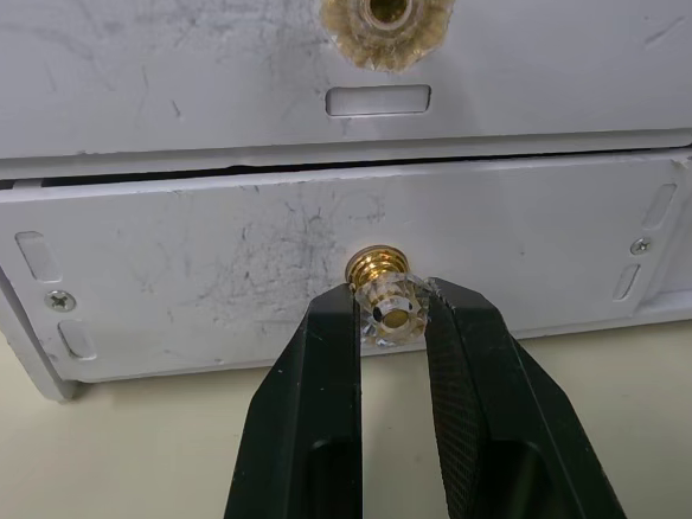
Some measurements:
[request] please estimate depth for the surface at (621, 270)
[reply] 11.4 centimetres
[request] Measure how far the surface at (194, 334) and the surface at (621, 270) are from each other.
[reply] 10.4 centimetres
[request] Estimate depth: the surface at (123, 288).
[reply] 9.9 centimetres
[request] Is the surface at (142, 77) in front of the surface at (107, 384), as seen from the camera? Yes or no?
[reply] yes
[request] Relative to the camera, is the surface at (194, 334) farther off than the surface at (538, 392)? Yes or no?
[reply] yes
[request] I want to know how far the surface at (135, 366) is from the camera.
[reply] 11.2 centimetres
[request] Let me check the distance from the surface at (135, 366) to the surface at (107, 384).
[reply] 1.7 centimetres
